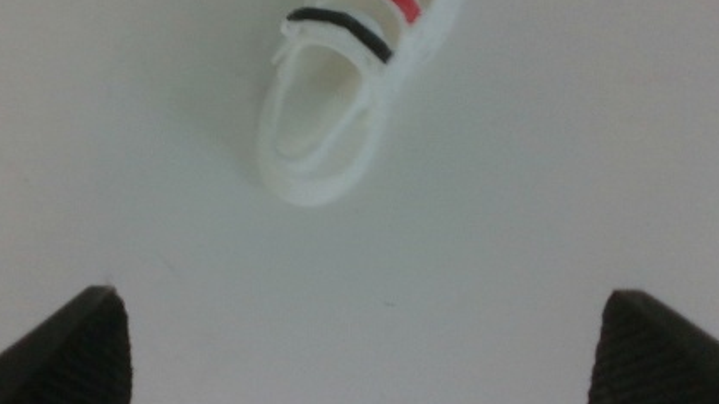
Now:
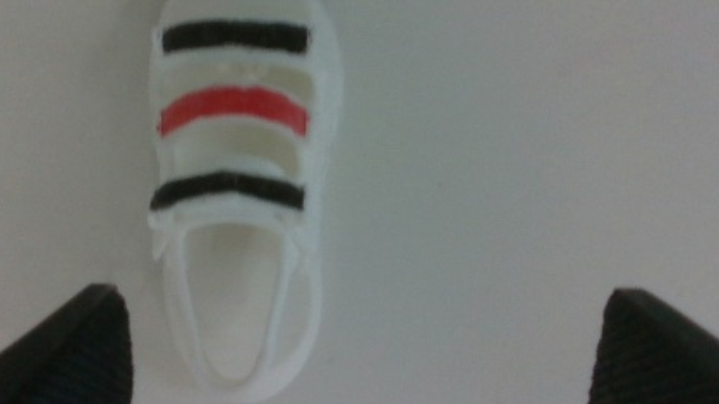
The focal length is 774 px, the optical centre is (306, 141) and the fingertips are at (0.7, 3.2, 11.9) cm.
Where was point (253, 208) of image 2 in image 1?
[354, 45]
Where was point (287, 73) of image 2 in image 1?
out of view
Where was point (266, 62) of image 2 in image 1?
out of view
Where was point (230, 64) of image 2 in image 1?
out of view
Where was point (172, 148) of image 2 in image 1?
out of view
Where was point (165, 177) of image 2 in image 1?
[306, 5]
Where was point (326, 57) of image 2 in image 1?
out of view
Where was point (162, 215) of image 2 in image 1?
[292, 25]
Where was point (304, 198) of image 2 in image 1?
[390, 58]
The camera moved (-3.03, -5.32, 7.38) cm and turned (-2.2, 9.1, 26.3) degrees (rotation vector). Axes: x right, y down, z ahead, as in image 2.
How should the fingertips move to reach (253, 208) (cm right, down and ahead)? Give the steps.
In image 1: (354, 45)
Lens distortion: small
With the camera's turn undone = (354, 45) rotated by (2.2, -9.1, -26.3) degrees = (180, 31)
Disparity in y = 31 - 208 = -177 px
Pixels from centre = 31 - 141 = -110 px
Depth = (focal length * move down - pixels from centre * move ahead) / disparity = (774 * (-5.32) - (-110) * 7.38) / (-177) = (-4117.68 - (-811.8)) / (-177) = -3305.88 / (-177) = 18.7 cm
Right of the camera = (x - centre x) * depth / focal length = (253 - 306) * 18.7 / 774 = -1.3 cm
Down from the camera = (y - centre y) * depth / focal length = (208 - 141) * 18.7 / 774 = 1.6 cm
From the fingertips = (right, down, depth) - fingertips = (-1.3, 1.6, 18.7) - (0.7, 3.2, 11.9) = (-2.0, -1.6, 6.8) cm
Would closing now pinch that exact spot? no
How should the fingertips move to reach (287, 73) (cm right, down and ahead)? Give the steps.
In image 1: out of view, so can't triangulate
Depth: about 20.5 cm
Right of the camera = (x - centre x) * depth / focal length = (287 - 306) * 20.5 / 774 = -0.5 cm
Down from the camera = (y - centre y) * depth / focal length = (73 - 141) * 20.5 / 774 = -1.8 cm
From the fingertips = (right, down, depth) - fingertips = (-0.5, -1.8, 20.5) - (0.7, 3.2, 11.9) = (-1.2, -5.0, 8.6) cm
Would closing now pinch that exact spot? no
